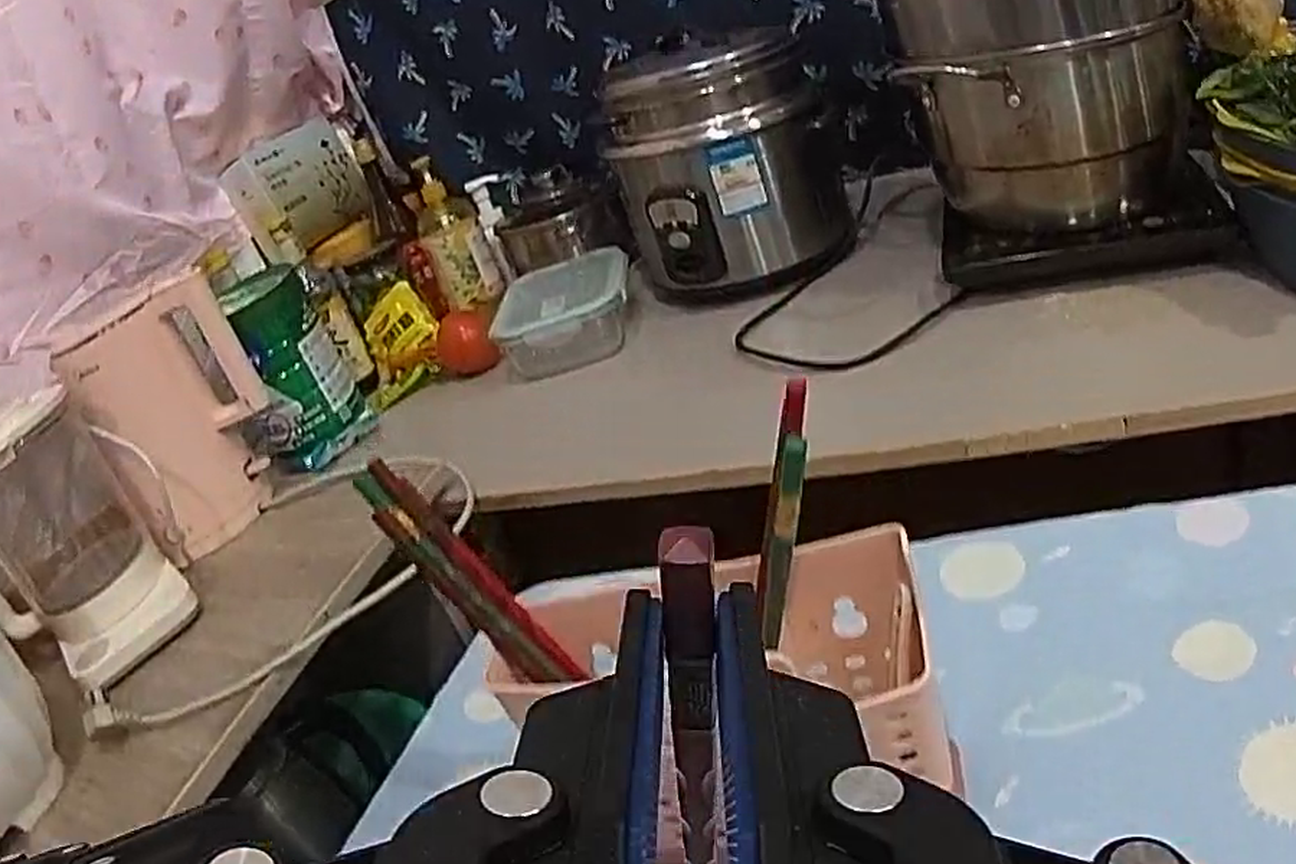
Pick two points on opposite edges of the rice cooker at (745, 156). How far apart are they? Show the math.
Real size ≈ 23.4 cm
Edges: (620, 188), (832, 135)
Size in pixels = √((832 - 620)² + (188 - 135)²) = 219 px
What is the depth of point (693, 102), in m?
0.870
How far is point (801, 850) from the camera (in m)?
0.070
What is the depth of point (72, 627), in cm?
62.0
